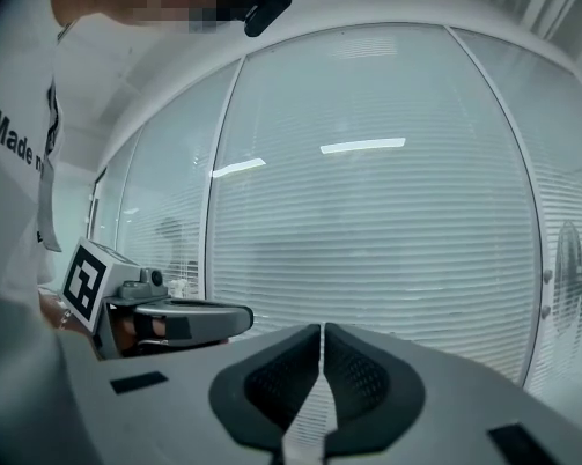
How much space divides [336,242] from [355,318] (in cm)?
20.2

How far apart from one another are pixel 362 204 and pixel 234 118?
23.57 inches

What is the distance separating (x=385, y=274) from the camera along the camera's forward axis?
36.9cm

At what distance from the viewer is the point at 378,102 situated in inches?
16.47

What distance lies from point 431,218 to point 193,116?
1070 millimetres

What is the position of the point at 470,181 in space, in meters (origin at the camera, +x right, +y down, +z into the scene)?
(0.453, -0.142, 0.297)

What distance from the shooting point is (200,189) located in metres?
0.625

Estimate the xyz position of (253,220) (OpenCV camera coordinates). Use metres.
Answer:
(-0.112, -0.037, 0.528)

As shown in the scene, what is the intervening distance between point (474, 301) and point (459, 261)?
0.114 m

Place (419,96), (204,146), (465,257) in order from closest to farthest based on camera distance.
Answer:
(465,257) < (419,96) < (204,146)

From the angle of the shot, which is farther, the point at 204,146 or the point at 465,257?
the point at 204,146

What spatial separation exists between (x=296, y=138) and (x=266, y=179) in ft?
0.526

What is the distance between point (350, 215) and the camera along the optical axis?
1.377 feet

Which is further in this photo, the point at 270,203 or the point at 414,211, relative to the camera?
the point at 270,203

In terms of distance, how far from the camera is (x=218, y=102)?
0.684m

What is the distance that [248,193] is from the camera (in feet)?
1.798

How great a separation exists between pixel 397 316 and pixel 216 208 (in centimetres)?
63.0

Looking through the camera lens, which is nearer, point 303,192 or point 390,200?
point 390,200

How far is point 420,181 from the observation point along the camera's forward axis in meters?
0.355

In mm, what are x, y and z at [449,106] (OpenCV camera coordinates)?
(458, -395, 326)

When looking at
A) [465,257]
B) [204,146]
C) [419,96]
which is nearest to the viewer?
[465,257]

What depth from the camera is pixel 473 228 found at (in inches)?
11.28

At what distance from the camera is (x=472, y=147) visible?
29.4 centimetres
